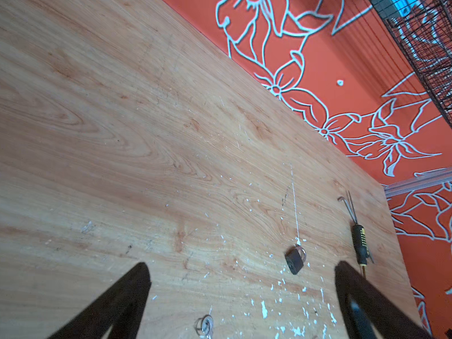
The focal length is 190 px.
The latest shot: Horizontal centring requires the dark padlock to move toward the left.
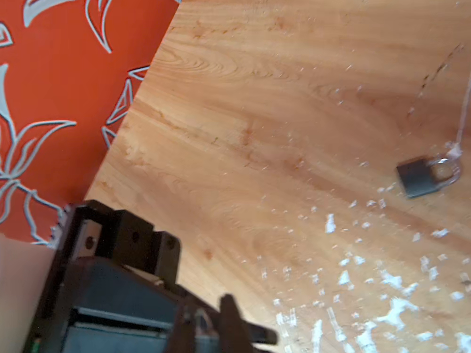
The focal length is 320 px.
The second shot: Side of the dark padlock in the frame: right.
